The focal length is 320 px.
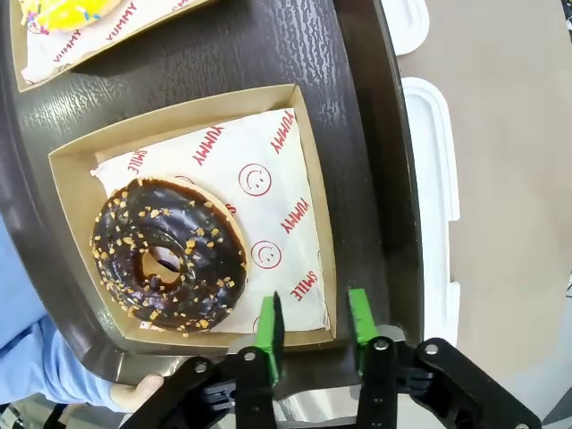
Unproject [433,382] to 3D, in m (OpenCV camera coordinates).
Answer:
(0.047, 0.052, 0.086)

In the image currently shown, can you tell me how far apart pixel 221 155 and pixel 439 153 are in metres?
0.288

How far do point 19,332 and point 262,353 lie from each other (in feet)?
1.522

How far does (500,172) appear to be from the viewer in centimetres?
35.9

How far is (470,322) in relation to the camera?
455mm

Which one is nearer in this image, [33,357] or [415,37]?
[415,37]

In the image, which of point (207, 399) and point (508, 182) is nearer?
point (207, 399)

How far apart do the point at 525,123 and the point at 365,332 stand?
1.300 feet

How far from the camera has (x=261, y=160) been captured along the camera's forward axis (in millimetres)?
156

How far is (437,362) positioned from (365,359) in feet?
0.076

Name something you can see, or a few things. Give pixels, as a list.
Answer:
- dark serving tray [376,179]
- chocolate donut [169,256]
- cardboard box [322,241]

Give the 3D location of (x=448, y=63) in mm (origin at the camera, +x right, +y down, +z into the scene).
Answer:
(194, -184, 320)

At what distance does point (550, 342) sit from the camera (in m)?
0.456

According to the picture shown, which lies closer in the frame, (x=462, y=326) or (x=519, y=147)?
(x=519, y=147)

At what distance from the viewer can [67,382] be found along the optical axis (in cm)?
31.1

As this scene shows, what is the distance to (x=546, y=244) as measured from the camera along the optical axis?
1.265 feet

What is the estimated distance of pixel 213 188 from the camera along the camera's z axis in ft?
0.525

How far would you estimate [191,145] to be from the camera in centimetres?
15.9
